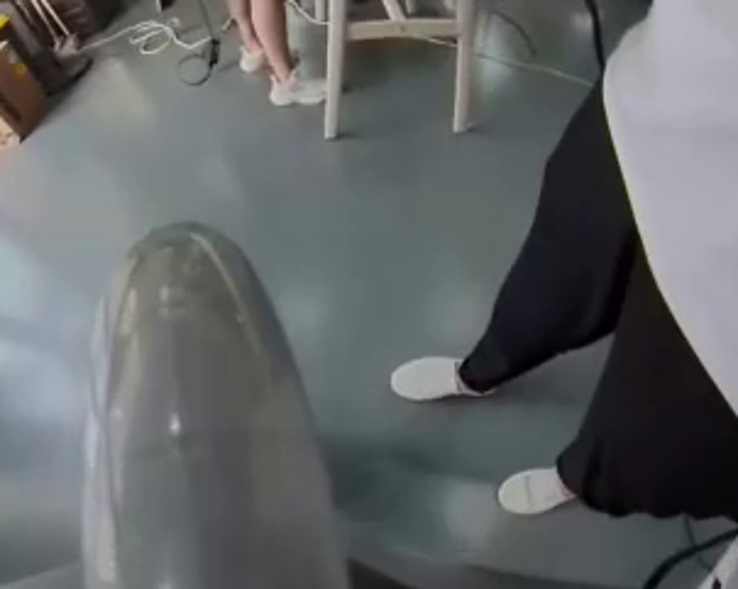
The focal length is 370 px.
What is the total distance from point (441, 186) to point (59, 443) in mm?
1520

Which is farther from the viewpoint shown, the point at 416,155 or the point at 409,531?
the point at 416,155

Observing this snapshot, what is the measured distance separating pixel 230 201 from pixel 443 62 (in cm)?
112.0

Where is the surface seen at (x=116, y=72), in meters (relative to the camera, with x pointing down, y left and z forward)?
(-1.366, 1.313, 1.672)

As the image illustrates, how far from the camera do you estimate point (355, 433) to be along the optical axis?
3.082 ft

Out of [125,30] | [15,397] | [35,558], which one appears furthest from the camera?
[125,30]

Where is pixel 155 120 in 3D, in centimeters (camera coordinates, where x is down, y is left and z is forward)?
(-83.8, 90.1, 144.6)

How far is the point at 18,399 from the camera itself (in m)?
0.864

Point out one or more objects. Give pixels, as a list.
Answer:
- handle (213,463)

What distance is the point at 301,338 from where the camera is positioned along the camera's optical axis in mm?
1044

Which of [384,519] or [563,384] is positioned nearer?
[384,519]

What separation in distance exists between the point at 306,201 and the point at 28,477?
134.8 cm

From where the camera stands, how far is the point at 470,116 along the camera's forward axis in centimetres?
143.8

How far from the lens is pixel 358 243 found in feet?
3.866

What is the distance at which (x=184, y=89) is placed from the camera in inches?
60.62

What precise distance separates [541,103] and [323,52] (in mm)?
942

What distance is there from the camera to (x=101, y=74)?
167.5cm

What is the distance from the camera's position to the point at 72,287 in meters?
1.067
